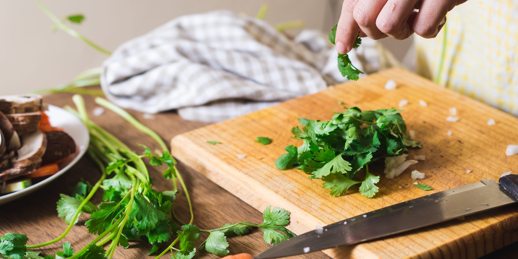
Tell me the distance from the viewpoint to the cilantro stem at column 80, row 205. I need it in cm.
54.7 centimetres.
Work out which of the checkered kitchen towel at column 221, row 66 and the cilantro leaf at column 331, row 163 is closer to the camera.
The cilantro leaf.
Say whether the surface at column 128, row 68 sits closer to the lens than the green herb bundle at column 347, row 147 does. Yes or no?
No.
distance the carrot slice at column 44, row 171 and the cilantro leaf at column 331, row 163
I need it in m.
0.298 metres.
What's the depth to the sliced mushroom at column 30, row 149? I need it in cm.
57.3 centimetres.
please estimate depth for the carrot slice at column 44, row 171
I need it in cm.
57.9 centimetres.
